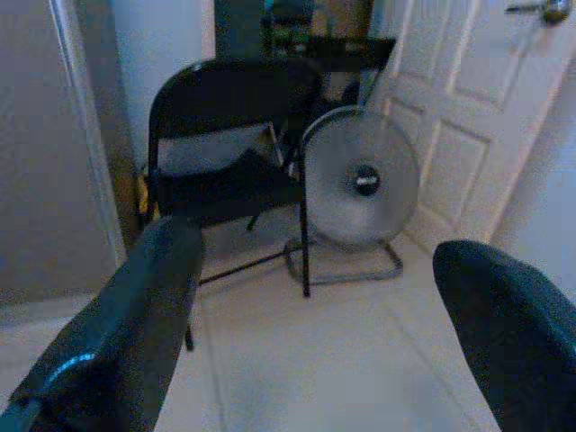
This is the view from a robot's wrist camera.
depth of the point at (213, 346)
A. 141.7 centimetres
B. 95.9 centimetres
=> B
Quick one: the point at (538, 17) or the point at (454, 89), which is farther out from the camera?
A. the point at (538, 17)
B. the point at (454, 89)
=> B
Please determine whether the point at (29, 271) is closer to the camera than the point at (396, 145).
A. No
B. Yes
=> B
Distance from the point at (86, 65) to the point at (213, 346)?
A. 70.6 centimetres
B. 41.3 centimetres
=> A
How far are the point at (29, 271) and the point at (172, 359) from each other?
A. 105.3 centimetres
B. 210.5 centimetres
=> A
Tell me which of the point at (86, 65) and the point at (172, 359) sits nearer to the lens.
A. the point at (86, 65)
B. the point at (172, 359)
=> B
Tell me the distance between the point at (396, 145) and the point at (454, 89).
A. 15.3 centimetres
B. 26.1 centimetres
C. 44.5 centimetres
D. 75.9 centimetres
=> B
